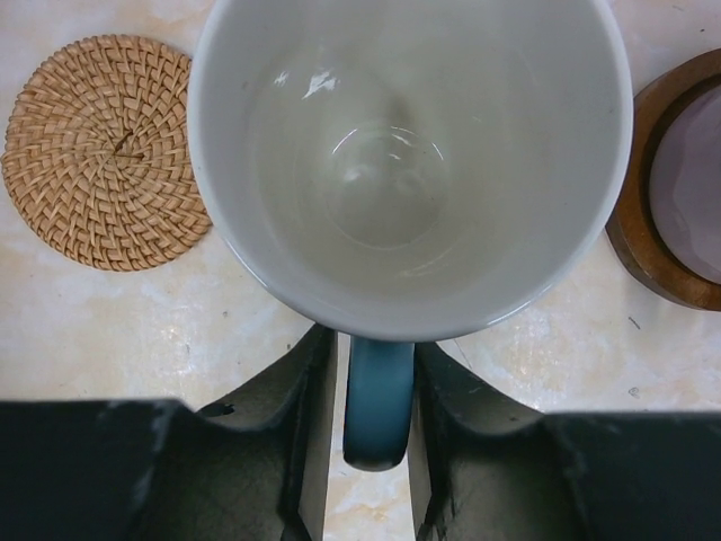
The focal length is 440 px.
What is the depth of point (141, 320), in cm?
19.3
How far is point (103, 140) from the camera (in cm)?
18.3
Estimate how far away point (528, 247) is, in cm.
9.3
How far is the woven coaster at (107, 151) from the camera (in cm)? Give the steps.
True size ≈ 9.8 cm
Opposite edges: (86, 38), (115, 271)
Size in pixels = √((115 - 86)² + (271 - 38)²) = 235 px
Distance = focal length × true size / size in pixels = 440 × 9.8 / 235 = 18.3 cm
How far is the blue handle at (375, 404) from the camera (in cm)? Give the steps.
True size ≈ 1.4 cm
Opposite edges: (346, 402), (411, 407)
Size in pixels = √((411 - 346)² + (407 - 402)²) = 65 px
Distance = focal length × true size / size in pixels = 440 × 1.4 / 65 = 9.5 cm
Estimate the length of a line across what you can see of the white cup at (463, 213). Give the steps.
True size ≈ 7.2 cm
Opposite edges: (210, 213), (608, 213)
Size in pixels = 608 - 210 = 398 px
